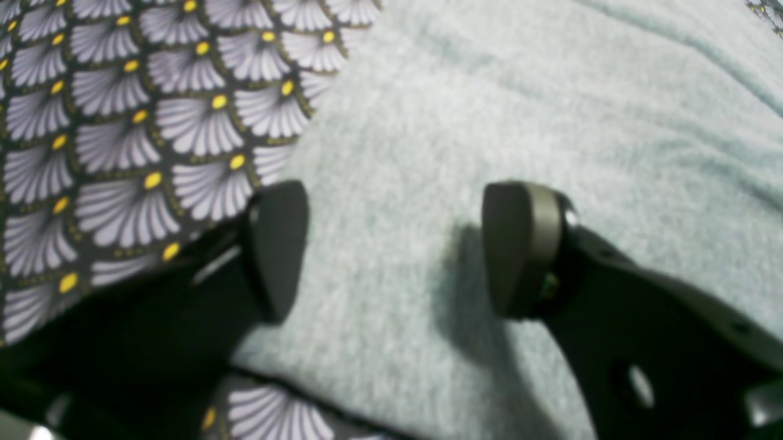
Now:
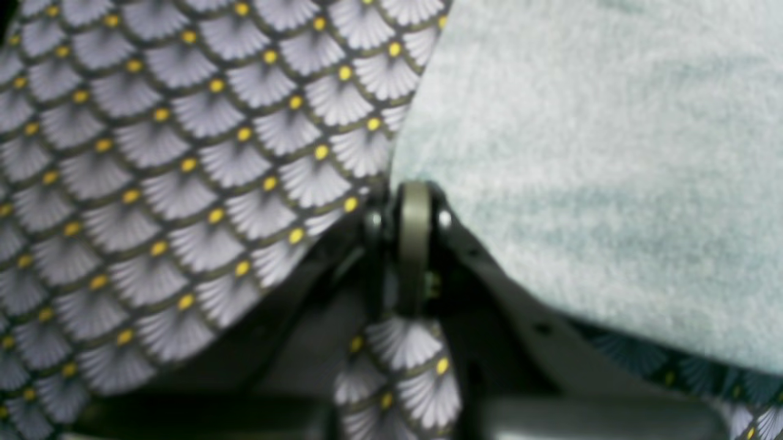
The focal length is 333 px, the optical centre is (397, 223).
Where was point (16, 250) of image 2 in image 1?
out of view
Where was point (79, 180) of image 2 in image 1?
out of view
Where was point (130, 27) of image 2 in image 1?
out of view
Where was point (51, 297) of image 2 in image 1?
out of view
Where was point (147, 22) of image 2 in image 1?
out of view
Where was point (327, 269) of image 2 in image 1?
on the gripper
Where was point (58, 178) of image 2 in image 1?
out of view
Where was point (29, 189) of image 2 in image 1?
out of view
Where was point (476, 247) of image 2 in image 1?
on the gripper
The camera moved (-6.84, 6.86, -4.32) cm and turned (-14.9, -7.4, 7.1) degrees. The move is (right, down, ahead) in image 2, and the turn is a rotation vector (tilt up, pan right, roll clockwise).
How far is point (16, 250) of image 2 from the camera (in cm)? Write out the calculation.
In image 1: out of view, so can't triangulate
Estimated depth ~ 14.8 cm
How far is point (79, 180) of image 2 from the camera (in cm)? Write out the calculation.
In image 1: out of view, so can't triangulate
Estimated depth ~ 15.1 cm
